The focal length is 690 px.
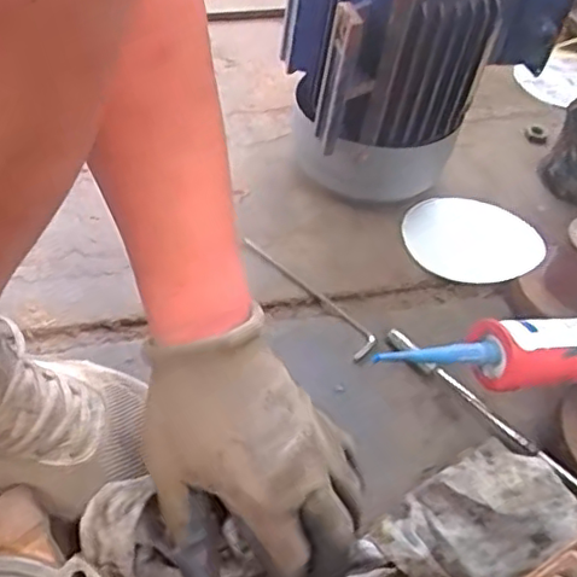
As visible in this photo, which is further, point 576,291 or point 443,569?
point 576,291

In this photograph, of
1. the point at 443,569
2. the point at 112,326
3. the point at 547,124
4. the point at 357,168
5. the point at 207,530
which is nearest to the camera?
the point at 207,530

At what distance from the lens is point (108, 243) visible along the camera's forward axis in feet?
2.236

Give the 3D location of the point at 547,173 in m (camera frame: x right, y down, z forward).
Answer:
(0.280, -0.132, 0.813)

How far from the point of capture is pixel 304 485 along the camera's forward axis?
0.417m

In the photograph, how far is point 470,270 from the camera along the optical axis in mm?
717

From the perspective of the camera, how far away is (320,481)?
42.5cm

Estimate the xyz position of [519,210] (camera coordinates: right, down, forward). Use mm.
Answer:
(234, -85, 763)

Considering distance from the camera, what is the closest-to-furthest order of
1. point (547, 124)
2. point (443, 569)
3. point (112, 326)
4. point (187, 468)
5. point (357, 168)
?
point (187, 468)
point (443, 569)
point (112, 326)
point (357, 168)
point (547, 124)

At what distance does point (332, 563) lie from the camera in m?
0.445

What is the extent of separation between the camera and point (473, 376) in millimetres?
598

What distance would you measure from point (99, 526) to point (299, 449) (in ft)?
0.463

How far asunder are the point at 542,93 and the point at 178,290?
2.236 feet

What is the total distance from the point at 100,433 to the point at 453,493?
25.3cm

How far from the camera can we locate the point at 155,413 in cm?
39.5

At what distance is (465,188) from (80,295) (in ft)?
1.398

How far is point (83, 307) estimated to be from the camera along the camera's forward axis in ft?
2.061

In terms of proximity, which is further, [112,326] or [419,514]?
[112,326]

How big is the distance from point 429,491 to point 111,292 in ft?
1.035

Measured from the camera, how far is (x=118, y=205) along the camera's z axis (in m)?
0.425

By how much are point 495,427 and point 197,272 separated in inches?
12.76

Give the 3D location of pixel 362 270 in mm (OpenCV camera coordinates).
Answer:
(70, -20, 718)

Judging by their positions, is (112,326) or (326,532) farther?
(112,326)
